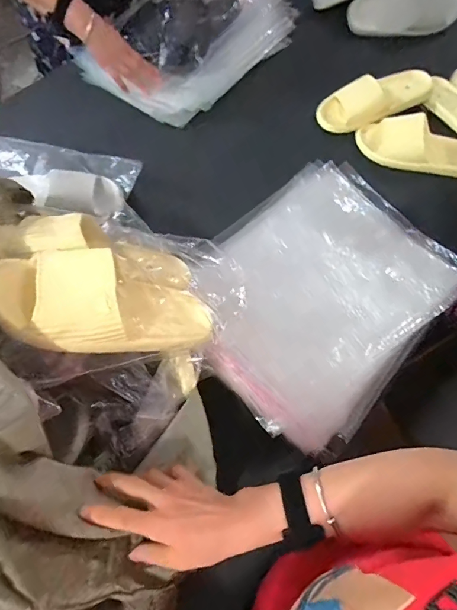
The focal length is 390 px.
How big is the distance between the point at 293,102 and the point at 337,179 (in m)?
0.292

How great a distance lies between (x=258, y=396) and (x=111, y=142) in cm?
76.2

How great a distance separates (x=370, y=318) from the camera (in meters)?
0.600

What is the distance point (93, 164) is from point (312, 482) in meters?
0.686

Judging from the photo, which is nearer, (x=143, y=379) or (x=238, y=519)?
(x=238, y=519)

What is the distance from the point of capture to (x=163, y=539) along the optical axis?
0.350 metres

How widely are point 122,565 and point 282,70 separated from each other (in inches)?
36.84

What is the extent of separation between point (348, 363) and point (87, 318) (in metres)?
0.365

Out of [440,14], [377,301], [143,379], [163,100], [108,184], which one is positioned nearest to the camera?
[143,379]

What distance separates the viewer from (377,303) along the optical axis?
60.7 cm

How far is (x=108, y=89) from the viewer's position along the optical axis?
87.4cm

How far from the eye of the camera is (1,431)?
0.965 ft

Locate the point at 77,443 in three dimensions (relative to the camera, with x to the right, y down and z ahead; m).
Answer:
(-0.171, 0.157, 0.437)

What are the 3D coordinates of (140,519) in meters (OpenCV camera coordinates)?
(-0.081, 0.196, 0.356)

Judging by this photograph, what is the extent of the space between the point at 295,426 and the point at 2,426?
14.05 inches

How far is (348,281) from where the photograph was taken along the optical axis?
0.636 meters

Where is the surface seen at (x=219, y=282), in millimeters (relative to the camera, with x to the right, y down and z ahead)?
(-13, -31, 537)

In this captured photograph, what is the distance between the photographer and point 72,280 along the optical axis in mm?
383

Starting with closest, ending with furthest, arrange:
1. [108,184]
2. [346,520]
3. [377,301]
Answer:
[346,520], [377,301], [108,184]

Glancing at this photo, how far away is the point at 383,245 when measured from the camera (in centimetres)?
66.7

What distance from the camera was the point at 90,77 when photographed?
2.930 ft

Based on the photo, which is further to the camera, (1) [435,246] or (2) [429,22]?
(2) [429,22]

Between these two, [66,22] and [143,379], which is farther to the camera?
[66,22]
